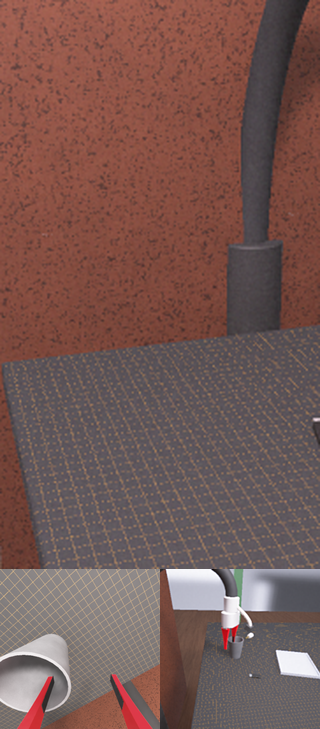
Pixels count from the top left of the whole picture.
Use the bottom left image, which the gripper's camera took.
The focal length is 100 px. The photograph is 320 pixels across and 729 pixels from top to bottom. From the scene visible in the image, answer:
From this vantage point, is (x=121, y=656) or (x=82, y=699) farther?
(x=82, y=699)

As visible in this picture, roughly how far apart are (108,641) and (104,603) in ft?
0.226

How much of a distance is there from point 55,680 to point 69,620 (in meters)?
0.102

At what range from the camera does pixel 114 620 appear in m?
0.178

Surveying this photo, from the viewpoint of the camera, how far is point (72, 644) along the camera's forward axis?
195 mm

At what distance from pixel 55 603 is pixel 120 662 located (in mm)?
169

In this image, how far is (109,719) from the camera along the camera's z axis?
1.528 ft

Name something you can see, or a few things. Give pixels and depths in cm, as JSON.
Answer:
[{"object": "cup", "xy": [32, 673], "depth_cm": 16.0}]

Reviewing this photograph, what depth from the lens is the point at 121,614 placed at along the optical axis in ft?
0.569

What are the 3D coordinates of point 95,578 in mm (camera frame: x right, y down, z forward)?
(24, -106, 152)

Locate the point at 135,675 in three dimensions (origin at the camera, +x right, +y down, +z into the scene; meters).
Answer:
(0.130, 0.060, 0.229)

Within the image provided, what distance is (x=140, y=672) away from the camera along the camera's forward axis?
0.227 meters

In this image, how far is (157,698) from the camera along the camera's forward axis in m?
0.403

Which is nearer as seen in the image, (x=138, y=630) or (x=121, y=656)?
(x=138, y=630)

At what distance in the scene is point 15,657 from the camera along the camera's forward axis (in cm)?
12.6

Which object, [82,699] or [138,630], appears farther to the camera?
[82,699]

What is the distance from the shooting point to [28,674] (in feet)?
0.508

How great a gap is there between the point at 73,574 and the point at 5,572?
0.094m
